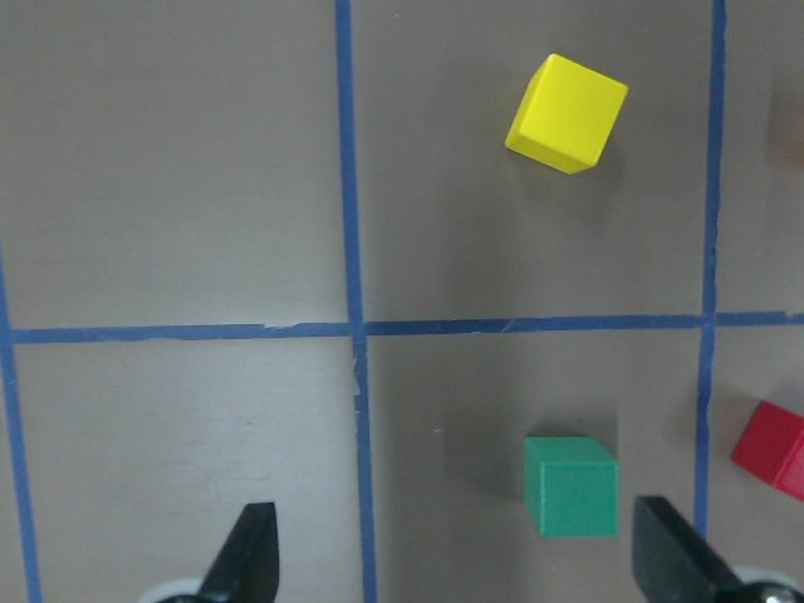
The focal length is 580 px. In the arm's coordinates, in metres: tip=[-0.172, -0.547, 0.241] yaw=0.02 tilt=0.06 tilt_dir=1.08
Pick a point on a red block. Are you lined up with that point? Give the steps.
Red block: at (769, 451)
Where the gripper would land: (416, 365)
Gap right in the image ≈ 0.230 m
Gap up in the image ≈ -0.059 m
Image right, in the arm's axes = (cos(yaw), sin(yaw)) = (cos(0.02), sin(0.02)) = (1.000, 0.020)
Image up, in the arm's axes = (-sin(yaw), cos(yaw)) = (-0.020, 1.000)
Move = gap right · image right + gap up · image up = 0.230 · (1.000, 0.020) + (-0.059) · (-0.020, 1.000) = (0.231, -0.054) m
New position = tip + move = (-0.172, -0.547) + (0.231, -0.054) = (0.059, -0.601) m
Distance to move = √(0.231² + (-0.054)²) = 0.237 m
Lined up (within 0.02 m)? 0.237 ≥ 0.02, so no
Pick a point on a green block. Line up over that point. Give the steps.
Green block: at (570, 474)
Where the gripper would land: (416, 365)
Gap right in the image ≈ 0.092 m
Gap up in the image ≈ -0.063 m
Image right, in the arm's axes = (cos(yaw), sin(yaw)) = (cos(0.02), sin(0.02)) = (1.000, 0.020)
Image up, in the arm's axes = (-sin(yaw), cos(yaw)) = (-0.020, 1.000)
Move = gap right · image right + gap up · image up = 0.092 · (1.000, 0.020) + (-0.063) · (-0.020, 1.000) = (0.093, -0.061) m
New position = tip + move = (-0.172, -0.547) + (0.093, -0.061) = (-0.079, -0.608) m
Distance to move = √(0.093² + (-0.061)²) = 0.111 m
Lined up before moving (within 0.02 m)? 0.111 ≥ 0.02, so no
